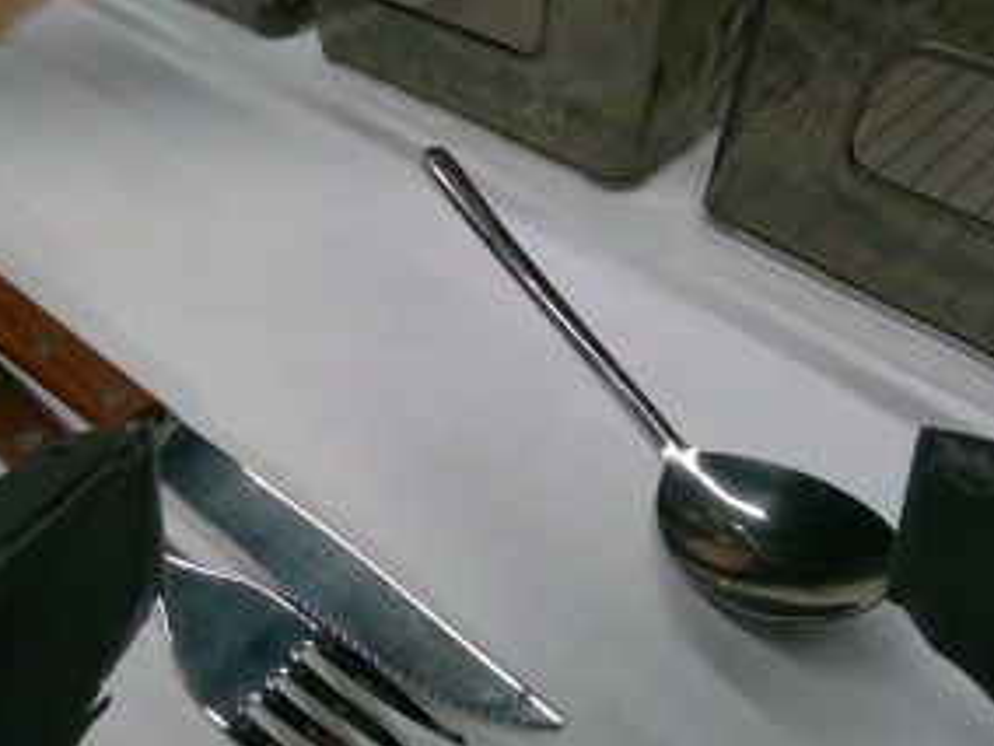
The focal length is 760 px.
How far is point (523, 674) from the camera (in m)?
0.14
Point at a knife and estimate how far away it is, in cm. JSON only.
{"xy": [341, 590], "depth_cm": 14.6}
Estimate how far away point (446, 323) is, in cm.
19.6
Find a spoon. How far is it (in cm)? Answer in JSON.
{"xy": [778, 544], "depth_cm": 14.0}
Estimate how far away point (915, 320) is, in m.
0.19
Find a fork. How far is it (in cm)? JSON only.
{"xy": [250, 642], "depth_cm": 14.0}
